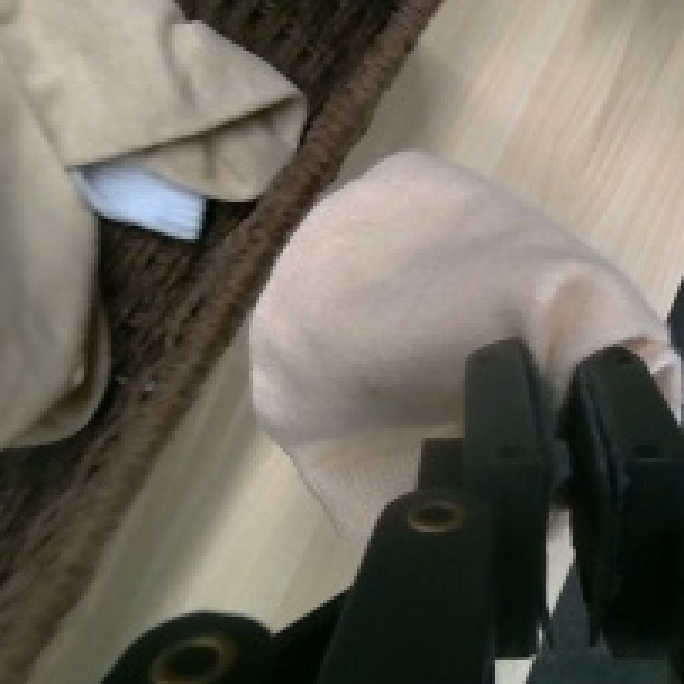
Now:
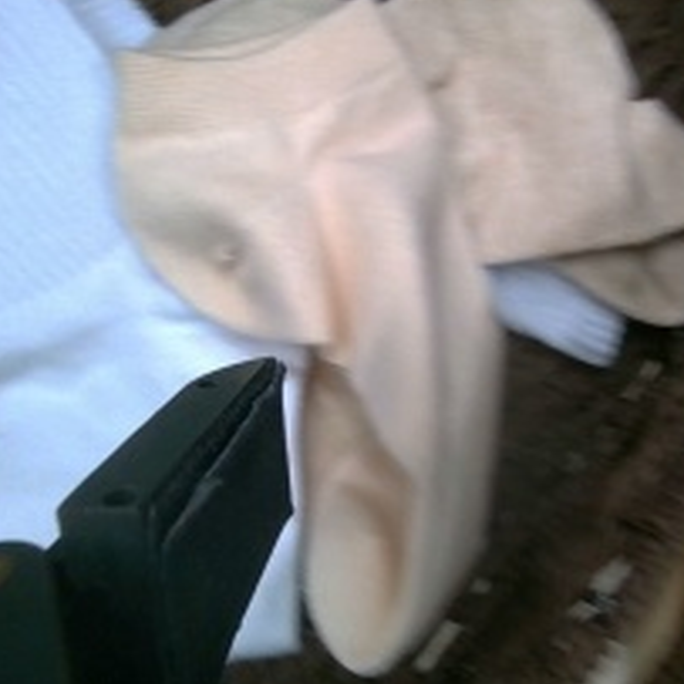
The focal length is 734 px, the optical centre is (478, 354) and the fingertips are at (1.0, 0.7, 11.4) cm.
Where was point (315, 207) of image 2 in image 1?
out of view
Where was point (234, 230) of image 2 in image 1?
out of view
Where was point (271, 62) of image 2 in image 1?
out of view
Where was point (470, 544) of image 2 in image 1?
[60, 375]
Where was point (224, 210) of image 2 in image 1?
out of view
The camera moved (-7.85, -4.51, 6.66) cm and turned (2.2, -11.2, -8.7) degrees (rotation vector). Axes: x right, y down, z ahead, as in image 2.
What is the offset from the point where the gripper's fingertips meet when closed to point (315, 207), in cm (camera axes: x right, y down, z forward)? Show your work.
In image 1: out of view, so can't triangulate
Depth by eye: about 17.1 cm
Right of the camera = (x - centre x) * depth / focal length = (315 - 478) * 17.1 / 734 = -3.8 cm
Down from the camera = (y - centre y) * depth / focal length = (207 - 354) * 17.1 / 734 = -3.4 cm
From the fingertips = (right, down, depth) - fingertips = (-3.8, -3.4, 17.1) - (1.0, 0.7, 11.4) = (-4.8, -4.1, 5.7) cm
Between the fingers? no
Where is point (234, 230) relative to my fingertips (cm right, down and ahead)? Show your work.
In image 1: out of view, so can't triangulate
Depth by eye: about 16.8 cm
Right of the camera = (x - centre x) * depth / focal length = (234 - 478) * 16.8 / 734 = -5.6 cm
Down from the camera = (y - centre y) * depth / focal length = (230 - 354) * 16.8 / 734 = -2.8 cm
From the fingertips = (right, down, depth) - fingertips = (-5.6, -2.8, 16.8) - (1.0, 0.7, 11.4) = (-6.6, -3.5, 5.4) cm
Between the fingers? no
